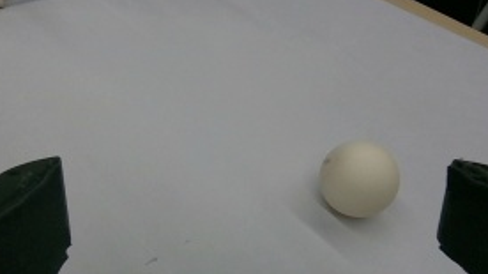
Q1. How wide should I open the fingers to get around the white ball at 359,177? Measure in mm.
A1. I'd say 37mm.

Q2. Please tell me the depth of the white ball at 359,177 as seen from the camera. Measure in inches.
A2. About 7.3in.

